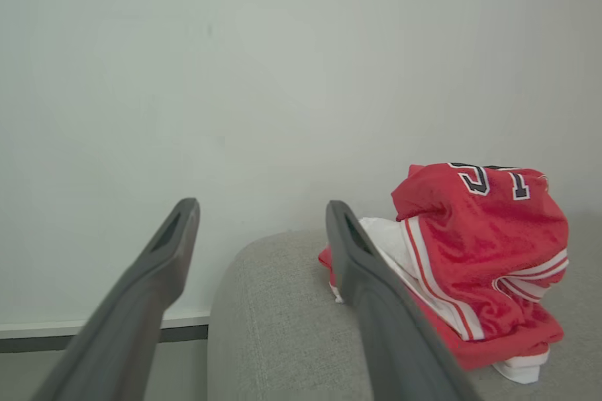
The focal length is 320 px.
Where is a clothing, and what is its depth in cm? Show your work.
Pixel: (479, 243)
Edges: (418, 165), (558, 340)
Apparent span = sqrt((558 - 418)^2 + (340 - 165)^2) = 224 px
Physical span ≈ 17.3 cm
Distance = focal length * physical span / apparent span = 320 * 17.3 / 224 = 24.7 cm
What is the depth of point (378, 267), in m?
0.080
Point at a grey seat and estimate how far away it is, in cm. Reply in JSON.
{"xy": [295, 322], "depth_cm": 30.8}
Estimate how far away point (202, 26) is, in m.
0.447
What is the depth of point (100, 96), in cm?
46.1
